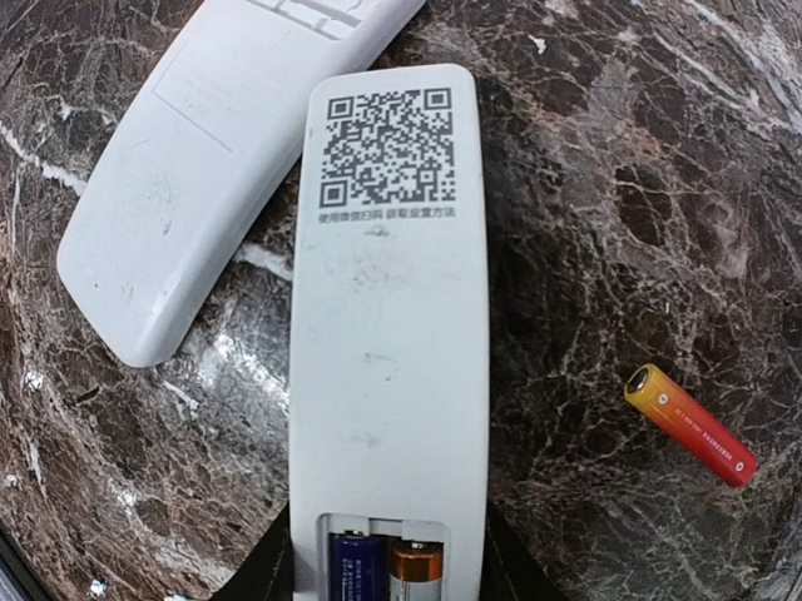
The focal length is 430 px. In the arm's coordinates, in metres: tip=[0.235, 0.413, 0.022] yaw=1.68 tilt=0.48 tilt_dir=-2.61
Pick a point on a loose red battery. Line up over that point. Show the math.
Loose red battery: at (691, 423)
Spot straight below the gripper: (390, 519)
Offset right in the picture ≈ 0.069 m
Offset up in the picture ≈ 0.025 m
Picture right, in the arm's axes = (cos(yaw), sin(yaw)) = (cos(1.68), sin(1.68)) = (-0.109, 0.994)
Picture up, in the arm's axes = (-sin(yaw), cos(yaw)) = (-0.994, -0.109)
Move = offset right * picture right + offset up * picture up = 0.069 * (-0.109, 0.994) + 0.025 * (-0.994, -0.109) = (-0.032, 0.066) m
New position = tip + move = (0.235, 0.413) + (-0.032, 0.066) = (0.203, 0.479) m
Length of the move = sqrt((-0.032)^2 + 0.066^2) = 0.073 m
Lined up already (within 0.02 m)? 0.073 >= 0.02, so no
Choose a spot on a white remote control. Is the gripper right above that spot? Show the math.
White remote control: at (389, 313)
Spot straight below the gripper: (390, 519)
Offset right in the picture ≈ 0.004 m
Offset up in the picture ≈ 0.050 m
Picture right, in the arm's axes = (cos(yaw), sin(yaw)) = (cos(1.68), sin(1.68)) = (-0.109, 0.994)
Picture up, in the arm's axes = (-sin(yaw), cos(yaw)) = (-0.994, -0.109)
Move = offset right * picture right + offset up * picture up = 0.004 * (-0.109, 0.994) + 0.050 * (-0.994, -0.109) = (-0.050, -0.001) m
New position = tip + move = (0.235, 0.413) + (-0.050, -0.001) = (0.185, 0.412) m
Length of the move = sqrt((-0.050)^2 + (-0.001)^2) = 0.050 m
Lined up (within 0.02 m)? 0.050 >= 0.02, so no
